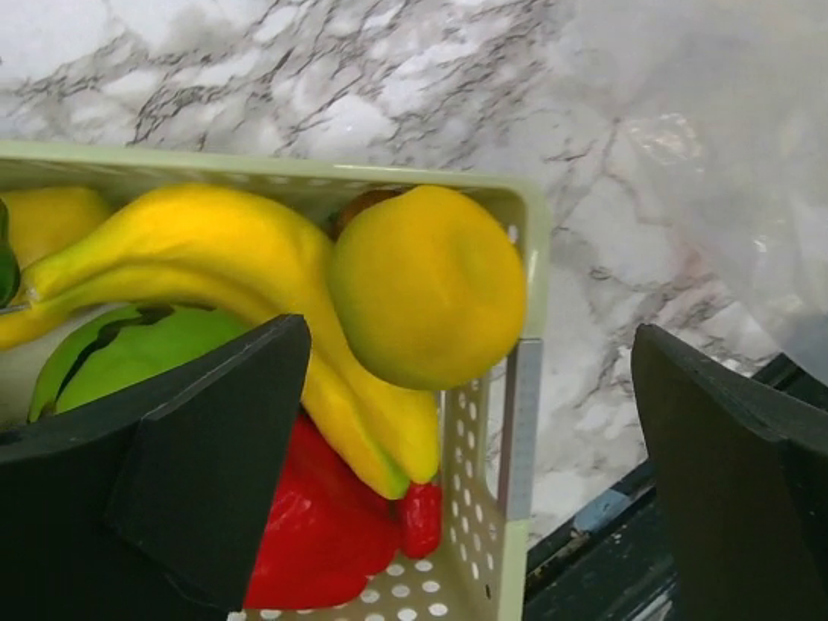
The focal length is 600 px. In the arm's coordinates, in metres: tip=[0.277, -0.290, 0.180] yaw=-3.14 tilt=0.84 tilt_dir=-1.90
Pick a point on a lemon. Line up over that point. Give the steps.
Lemon: at (429, 287)
Spot straight below the gripper: (425, 312)
Offset right in the picture: about 0.001 m
Offset up in the picture: about 0.008 m
Picture right, in the arm's axes = (cos(yaw), sin(yaw)) = (cos(-3.14), sin(-3.14)) = (-1.000, -0.002)
Picture up, in the arm's axes = (-sin(yaw), cos(yaw)) = (0.002, -1.000)
Move = offset right * picture right + offset up * picture up = 0.001 * (-1.000, -0.002) + 0.008 * (0.002, -1.000) = (-0.001, -0.008) m
Goal = tip + move = (0.277, -0.290) + (-0.001, -0.008) = (0.276, -0.298) m
Length of the move = sqrt((-0.001)^2 + (-0.008)^2) = 0.008 m
Lined up already (within 0.02 m)? 0.008 < 0.02, so yes
